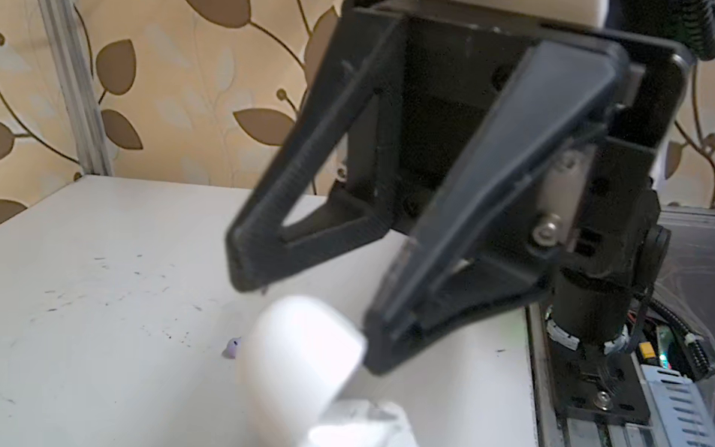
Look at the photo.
**Checking: how far is the spot at pixel (236, 47) from my camera right now? Reply in plain English.**
0.772 m.

**In this picture, how far from the camera is the spot at pixel (544, 343)? Reply in plain English.**
I'd estimate 0.466 m.

**Quick one: depth of the spot at pixel (296, 388)? Reply in plain English.**
Depth: 0.078 m.

**Along the viewing direction, how far away is the spot at pixel (191, 352)? Reply in plain English.**
The spot at pixel (191, 352) sits about 0.466 m away.

**Would the spot at pixel (710, 34) be farther from the viewpoint than the spot at pixel (323, 22)? True or false?**
False

**Taking depth into account, what's the distance between the spot at pixel (323, 22) and the spot at pixel (296, 388)? Reply in plain English.**
roughly 0.712 m

**Measure the spot at pixel (236, 47) to the spot at pixel (544, 343), straight line. Reply in plain English.**
That's roughly 0.590 m.

**What's the z-distance of the spot at pixel (3, 301) from the camera? Reply in plain English.**
Roughly 0.543 m.

